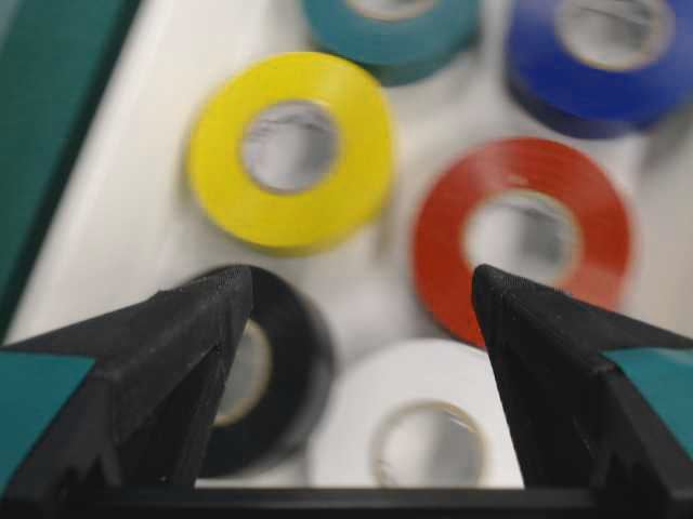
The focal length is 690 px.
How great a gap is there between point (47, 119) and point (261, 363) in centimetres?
14.7

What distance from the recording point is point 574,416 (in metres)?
0.103

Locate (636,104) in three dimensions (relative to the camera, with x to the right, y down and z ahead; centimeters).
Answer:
(10.2, -5.1, 23.2)

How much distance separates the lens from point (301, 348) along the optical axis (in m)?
0.215

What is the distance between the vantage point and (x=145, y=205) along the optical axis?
0.819 feet

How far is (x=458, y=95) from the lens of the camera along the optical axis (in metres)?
0.260

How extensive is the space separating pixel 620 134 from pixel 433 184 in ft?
0.236

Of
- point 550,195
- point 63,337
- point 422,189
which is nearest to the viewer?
point 63,337

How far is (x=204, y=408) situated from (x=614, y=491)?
84mm

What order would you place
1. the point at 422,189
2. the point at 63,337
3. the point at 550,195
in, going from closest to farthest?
the point at 63,337 < the point at 550,195 < the point at 422,189

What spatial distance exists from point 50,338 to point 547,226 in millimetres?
173

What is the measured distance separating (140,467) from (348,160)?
14.0 centimetres

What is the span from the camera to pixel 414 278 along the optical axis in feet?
0.748

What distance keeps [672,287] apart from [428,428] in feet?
0.318

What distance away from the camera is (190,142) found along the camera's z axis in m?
0.264

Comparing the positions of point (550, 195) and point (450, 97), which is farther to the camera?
point (450, 97)

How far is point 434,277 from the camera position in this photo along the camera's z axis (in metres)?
0.227

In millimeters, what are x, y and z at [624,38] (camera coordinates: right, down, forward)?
(104, -78, 246)

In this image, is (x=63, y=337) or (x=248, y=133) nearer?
(x=63, y=337)

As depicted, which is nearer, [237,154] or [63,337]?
[63,337]

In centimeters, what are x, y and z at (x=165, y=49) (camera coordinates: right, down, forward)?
(-6.1, -7.3, 24.5)

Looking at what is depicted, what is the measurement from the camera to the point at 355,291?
24.7cm

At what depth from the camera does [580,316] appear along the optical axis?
0.118 metres
